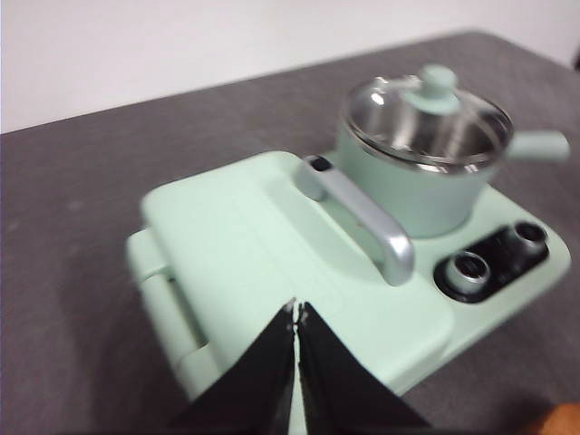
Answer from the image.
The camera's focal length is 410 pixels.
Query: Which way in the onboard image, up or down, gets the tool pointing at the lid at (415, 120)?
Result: Move up in the image.
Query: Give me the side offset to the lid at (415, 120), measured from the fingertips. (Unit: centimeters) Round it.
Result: For the lid at (415, 120): 11 centimetres right.
